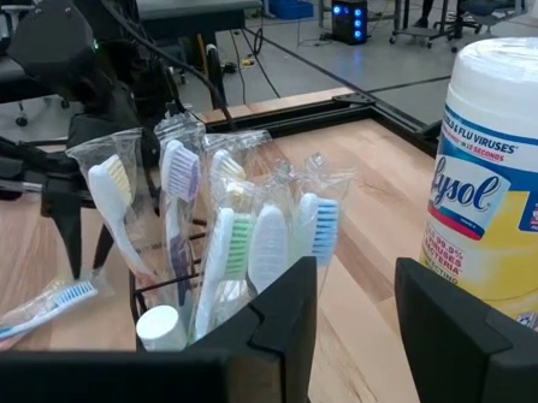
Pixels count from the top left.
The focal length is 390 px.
In the pointing direction, the distance still to close between the jaws and the tall toothbrush near (229, 242) is 0.040 meters.
Lining my fingers up with the tall toothbrush near (229, 242) takes a sideways move of 0.045 meters to the left.
